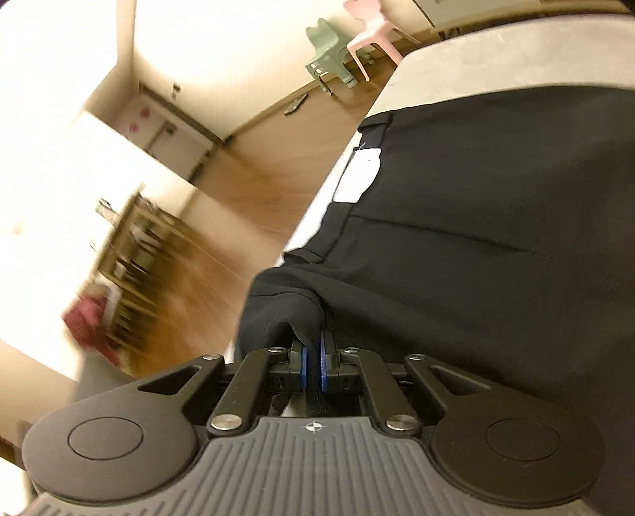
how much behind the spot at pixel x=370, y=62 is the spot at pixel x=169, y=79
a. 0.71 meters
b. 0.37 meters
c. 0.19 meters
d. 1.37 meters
d
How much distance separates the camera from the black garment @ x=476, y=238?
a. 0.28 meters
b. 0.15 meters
b
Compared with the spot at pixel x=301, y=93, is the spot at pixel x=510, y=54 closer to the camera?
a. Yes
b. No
a
